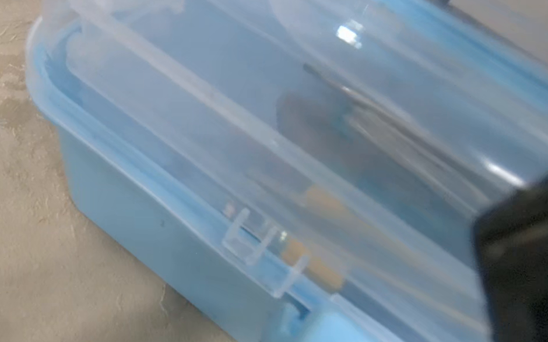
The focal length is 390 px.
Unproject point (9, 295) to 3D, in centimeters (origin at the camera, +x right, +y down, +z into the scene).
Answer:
(-10.8, 4.8, 13.9)

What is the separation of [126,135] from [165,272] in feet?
0.229

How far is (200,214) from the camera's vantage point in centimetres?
10.4

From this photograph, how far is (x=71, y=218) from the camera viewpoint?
0.167 m

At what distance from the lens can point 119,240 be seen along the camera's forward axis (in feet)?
0.537

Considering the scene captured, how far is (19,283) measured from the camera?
0.143m

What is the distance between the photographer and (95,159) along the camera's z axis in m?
0.125

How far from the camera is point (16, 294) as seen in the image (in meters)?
0.140

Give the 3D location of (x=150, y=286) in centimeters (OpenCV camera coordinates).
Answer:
(-5.5, 4.8, 16.3)

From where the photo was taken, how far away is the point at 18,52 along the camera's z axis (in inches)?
8.26

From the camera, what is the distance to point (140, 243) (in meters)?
0.154

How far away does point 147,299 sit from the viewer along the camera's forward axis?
159mm

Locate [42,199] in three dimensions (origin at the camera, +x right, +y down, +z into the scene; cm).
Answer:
(-10.9, 1.2, 16.6)
